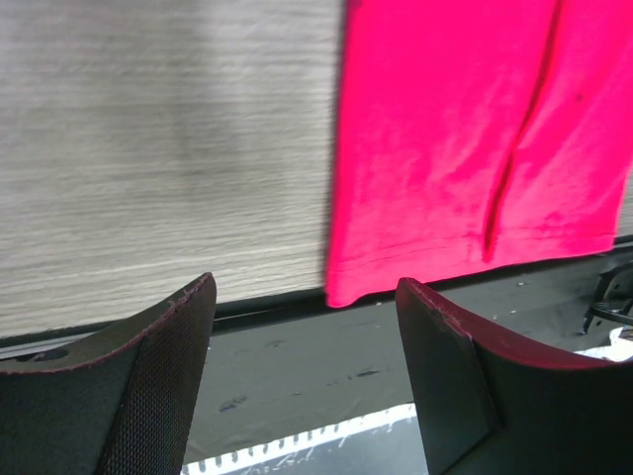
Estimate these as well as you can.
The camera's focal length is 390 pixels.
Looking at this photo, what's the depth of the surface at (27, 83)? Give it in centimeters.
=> Looks like 13.8 cm.
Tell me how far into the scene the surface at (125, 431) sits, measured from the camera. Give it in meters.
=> Estimated at 0.078 m.
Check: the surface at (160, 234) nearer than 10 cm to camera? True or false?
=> false
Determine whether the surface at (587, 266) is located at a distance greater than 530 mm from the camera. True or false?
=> false
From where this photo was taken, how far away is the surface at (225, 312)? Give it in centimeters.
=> Roughly 21.2 cm from the viewpoint.
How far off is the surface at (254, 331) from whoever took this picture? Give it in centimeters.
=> The surface at (254, 331) sits about 22.3 cm away.
